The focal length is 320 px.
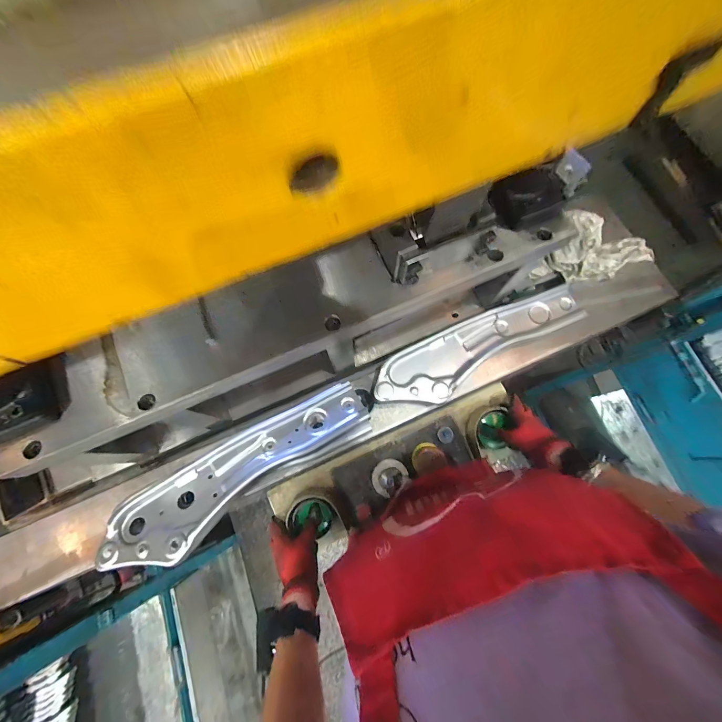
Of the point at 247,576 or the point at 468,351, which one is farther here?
the point at 247,576

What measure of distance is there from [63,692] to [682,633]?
112.1 cm

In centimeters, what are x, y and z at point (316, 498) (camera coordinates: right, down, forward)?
(-7.8, 24.0, 55.5)

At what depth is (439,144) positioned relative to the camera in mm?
143

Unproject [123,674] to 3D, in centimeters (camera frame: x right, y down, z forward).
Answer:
(-57.3, 75.8, 76.7)

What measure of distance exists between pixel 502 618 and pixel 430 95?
0.878ft

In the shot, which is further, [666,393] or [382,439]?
[666,393]

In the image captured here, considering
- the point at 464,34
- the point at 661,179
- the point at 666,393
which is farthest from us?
the point at 661,179

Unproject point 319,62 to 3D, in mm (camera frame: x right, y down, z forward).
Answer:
(-13, -91, 97)

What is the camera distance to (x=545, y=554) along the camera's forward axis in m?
0.202

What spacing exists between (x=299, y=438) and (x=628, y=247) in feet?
2.451

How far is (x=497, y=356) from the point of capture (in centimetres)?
61.1

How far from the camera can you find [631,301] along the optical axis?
2.190 feet

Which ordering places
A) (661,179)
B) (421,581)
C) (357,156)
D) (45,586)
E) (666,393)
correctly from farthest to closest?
(661,179)
(666,393)
(45,586)
(421,581)
(357,156)

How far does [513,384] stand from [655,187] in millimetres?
1562

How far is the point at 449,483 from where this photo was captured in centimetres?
46.3

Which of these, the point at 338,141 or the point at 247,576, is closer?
the point at 338,141

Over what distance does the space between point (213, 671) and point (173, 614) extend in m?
0.227

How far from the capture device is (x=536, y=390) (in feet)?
4.535

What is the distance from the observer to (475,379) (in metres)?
0.588

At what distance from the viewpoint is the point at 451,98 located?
0.126 m

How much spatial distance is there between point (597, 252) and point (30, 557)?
1172 millimetres

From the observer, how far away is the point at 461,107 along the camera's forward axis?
0.429 ft
